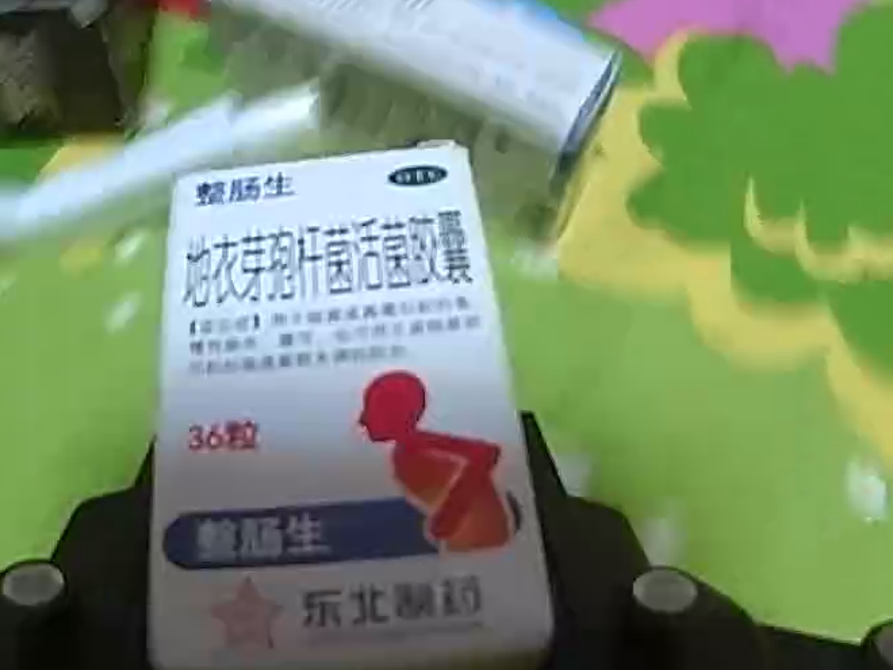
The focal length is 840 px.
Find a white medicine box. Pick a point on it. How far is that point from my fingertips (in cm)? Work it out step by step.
Where the fingertips would meet: at (355, 451), depth ≈ 12.9 cm
White medicine box: at (341, 413), depth ≈ 8.9 cm
Ahead = object depth - fingertip depth = 8.9 - 12.9 = -4.0 cm
Right of the fingertips ≈ -0.2 cm
Down from the fingertips ≈ -1.6 cm
Total distance = √(ahead² + right² + down²) = √((-4.0)² + (-0.2)² + (-1.6)²) = 4.3 cm
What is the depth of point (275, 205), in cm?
10.7
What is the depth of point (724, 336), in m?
0.138
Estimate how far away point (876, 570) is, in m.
0.109
